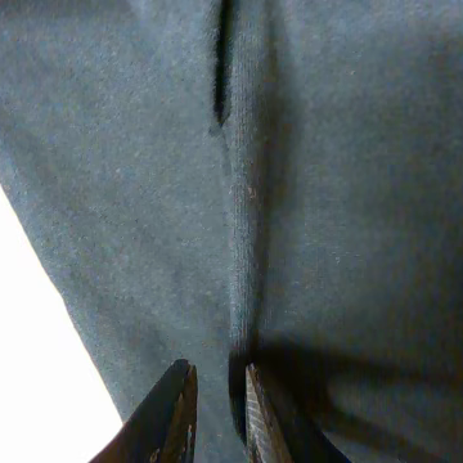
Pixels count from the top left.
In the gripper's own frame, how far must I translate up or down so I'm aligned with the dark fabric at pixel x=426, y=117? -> up by 5.7 centimetres
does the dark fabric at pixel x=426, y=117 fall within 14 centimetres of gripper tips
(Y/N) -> Y
